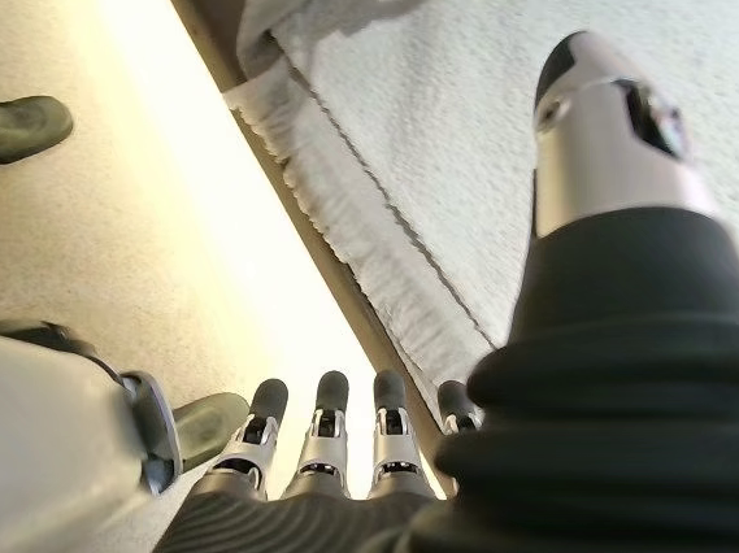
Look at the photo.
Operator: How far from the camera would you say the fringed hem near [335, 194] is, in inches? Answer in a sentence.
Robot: From the lens, the fringed hem near [335, 194] is about 12.7 inches away.
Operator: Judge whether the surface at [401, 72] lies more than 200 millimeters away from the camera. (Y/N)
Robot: Y
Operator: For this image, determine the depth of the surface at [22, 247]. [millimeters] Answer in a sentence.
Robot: In this image, the depth of the surface at [22, 247] is roughly 411 millimeters.
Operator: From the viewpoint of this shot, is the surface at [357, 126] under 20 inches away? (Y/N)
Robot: Y
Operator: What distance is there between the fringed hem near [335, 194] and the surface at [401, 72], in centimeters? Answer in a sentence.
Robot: Going straight from the fringed hem near [335, 194] to the surface at [401, 72] covers 10.2 centimeters.
